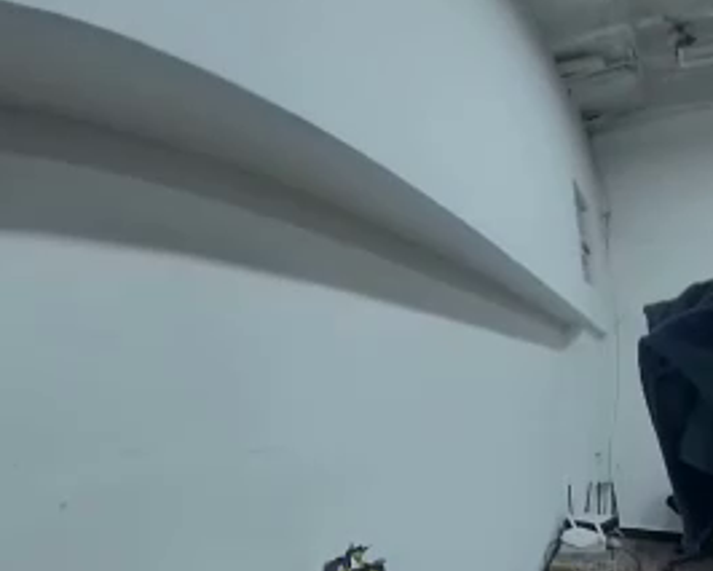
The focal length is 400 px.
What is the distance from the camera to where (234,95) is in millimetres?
499

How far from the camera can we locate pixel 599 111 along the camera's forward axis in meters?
2.945

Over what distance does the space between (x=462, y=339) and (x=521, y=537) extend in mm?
857

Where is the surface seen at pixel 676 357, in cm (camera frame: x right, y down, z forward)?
(15.4, 2.4, 16.0)

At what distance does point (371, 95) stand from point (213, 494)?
663 millimetres

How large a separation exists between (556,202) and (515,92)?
20.31 inches

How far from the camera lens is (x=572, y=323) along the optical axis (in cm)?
214.6

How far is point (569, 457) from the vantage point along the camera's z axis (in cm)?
187.9

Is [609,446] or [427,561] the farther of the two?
[609,446]

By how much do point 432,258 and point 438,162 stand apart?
306mm

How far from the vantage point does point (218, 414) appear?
1.777 ft

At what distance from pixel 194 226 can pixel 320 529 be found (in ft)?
1.717

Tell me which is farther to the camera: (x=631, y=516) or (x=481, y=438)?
(x=631, y=516)

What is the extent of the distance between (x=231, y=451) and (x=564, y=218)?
1.810 metres

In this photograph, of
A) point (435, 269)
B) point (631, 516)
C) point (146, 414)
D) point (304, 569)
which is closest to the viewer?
point (146, 414)

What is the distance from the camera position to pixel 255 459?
56.3 cm

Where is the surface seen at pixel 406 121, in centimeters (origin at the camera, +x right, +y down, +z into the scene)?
(8.4, -30.3, 77.3)

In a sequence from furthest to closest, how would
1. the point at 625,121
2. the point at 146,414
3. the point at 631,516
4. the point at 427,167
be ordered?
1. the point at 625,121
2. the point at 631,516
3. the point at 427,167
4. the point at 146,414

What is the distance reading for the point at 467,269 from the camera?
123.1cm

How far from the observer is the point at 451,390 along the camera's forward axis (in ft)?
3.416

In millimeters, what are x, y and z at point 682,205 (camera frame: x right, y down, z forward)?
(2239, -751, 2478)

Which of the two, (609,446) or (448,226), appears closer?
(448,226)

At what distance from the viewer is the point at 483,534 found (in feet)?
3.369
